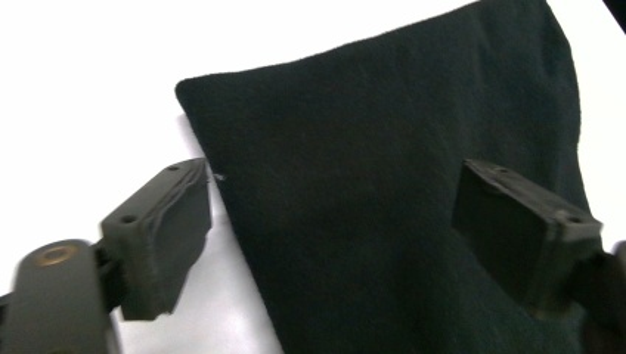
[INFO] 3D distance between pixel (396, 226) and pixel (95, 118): 12 centimeters
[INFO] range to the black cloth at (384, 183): 13 centimeters
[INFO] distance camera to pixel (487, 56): 15 centimeters
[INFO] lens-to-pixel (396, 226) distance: 12 centimeters
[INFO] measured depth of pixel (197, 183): 9 centimeters
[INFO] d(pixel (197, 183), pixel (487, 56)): 15 centimeters
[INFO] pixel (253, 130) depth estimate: 12 centimeters
